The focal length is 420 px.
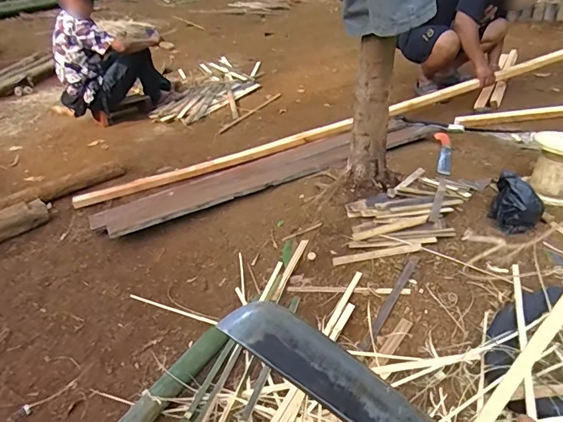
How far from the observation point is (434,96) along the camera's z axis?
229.2cm

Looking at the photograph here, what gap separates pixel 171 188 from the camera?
1.785 metres

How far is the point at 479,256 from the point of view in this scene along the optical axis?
1.174 meters

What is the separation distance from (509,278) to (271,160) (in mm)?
1062

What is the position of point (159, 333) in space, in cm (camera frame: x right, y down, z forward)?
(-33.7, 33.7, 114.8)

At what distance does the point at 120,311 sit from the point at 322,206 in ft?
2.328

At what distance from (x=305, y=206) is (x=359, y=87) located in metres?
0.450

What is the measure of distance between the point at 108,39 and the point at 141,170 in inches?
31.51

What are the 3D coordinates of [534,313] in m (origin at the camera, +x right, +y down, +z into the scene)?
(0.626, 0.255, 1.033)

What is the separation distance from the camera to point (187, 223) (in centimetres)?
152.8

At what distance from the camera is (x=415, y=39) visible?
7.818 ft

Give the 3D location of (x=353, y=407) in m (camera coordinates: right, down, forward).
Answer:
(0.042, 0.114, 0.242)

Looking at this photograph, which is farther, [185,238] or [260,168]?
[260,168]

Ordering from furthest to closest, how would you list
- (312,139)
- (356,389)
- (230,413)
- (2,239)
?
(312,139)
(2,239)
(230,413)
(356,389)

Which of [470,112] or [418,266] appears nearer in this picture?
[418,266]

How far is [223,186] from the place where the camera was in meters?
1.650

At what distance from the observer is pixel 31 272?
1.437 m

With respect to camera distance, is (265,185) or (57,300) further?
(265,185)

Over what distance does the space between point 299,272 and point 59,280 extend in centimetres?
79.3

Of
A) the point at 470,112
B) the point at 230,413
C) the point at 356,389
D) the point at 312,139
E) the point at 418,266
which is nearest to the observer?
the point at 356,389

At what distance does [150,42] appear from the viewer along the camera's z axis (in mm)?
2353

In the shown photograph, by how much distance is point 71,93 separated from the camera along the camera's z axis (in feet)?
7.556

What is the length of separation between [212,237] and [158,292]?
27.0 cm
